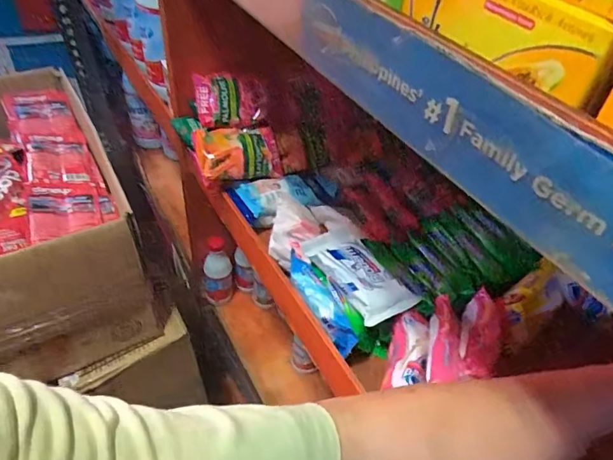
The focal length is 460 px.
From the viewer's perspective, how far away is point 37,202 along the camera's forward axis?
53.3 centimetres

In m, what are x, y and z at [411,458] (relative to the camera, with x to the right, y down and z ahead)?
(0.058, 0.127, 0.255)

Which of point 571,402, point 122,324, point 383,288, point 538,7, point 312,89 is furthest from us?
point 122,324

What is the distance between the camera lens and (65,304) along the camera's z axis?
477mm

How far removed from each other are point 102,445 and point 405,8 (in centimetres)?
22.7

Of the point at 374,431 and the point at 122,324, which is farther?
the point at 122,324

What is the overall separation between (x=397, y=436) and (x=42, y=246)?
0.353m

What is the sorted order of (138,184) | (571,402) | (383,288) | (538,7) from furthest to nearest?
1. (138,184)
2. (383,288)
3. (571,402)
4. (538,7)

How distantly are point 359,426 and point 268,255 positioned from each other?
0.229m

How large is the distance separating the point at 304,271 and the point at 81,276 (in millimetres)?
228

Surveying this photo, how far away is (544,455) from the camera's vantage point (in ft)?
0.879

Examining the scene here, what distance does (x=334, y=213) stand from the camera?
523 millimetres

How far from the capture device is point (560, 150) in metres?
0.153

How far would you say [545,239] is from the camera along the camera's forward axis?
0.171 meters

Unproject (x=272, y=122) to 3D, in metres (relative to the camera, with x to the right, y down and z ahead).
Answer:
(-0.040, -0.125, 0.538)

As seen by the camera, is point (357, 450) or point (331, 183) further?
point (331, 183)

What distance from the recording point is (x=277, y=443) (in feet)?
0.752

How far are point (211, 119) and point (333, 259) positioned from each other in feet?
0.710

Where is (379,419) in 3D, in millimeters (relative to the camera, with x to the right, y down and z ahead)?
(41, 106, 259)

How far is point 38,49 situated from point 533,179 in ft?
3.045

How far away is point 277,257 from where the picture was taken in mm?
459

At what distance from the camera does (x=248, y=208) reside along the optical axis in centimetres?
50.0

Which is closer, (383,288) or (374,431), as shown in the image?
(374,431)
